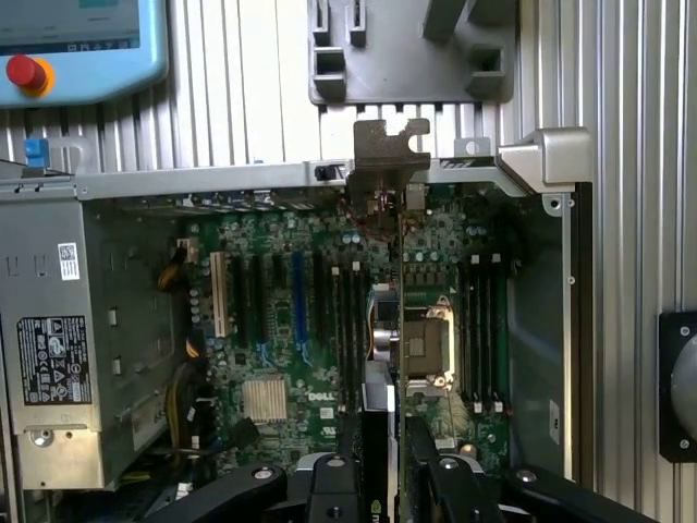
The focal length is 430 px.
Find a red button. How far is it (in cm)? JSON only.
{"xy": [25, 71], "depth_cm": 39.5}
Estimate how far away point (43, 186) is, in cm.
28.9
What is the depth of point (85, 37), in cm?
41.4
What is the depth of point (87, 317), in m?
0.298
